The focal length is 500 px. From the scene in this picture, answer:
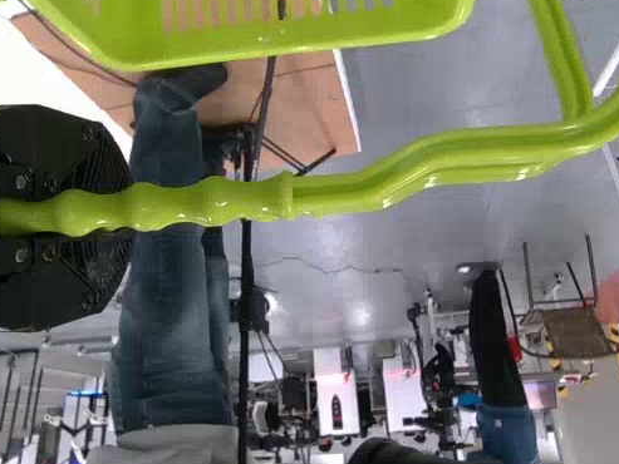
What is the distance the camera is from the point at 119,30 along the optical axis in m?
0.339

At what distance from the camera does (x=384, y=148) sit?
80.85 inches

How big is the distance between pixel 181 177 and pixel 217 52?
2.801ft

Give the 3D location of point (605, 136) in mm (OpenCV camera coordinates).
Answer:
(97, -32, 161)

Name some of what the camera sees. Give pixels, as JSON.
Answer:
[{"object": "green basket", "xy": [279, 47]}]

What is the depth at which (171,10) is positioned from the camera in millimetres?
363

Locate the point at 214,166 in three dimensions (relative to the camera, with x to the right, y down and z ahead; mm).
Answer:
(-295, -204, 1516)

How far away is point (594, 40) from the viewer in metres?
1.516

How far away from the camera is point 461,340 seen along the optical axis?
491.8 cm

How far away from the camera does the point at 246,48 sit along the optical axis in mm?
342

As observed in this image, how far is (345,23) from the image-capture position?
1.070 ft

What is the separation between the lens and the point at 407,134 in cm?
198.6
